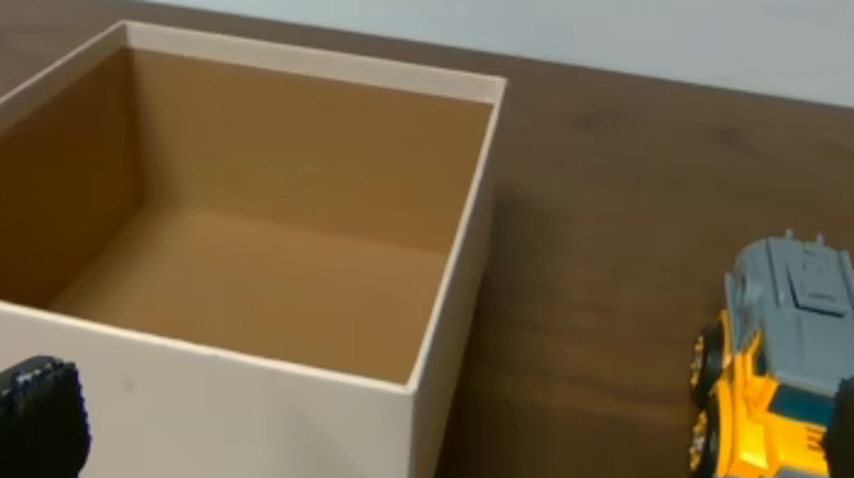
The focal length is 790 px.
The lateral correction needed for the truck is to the right.
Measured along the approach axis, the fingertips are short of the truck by 5.7 inches.
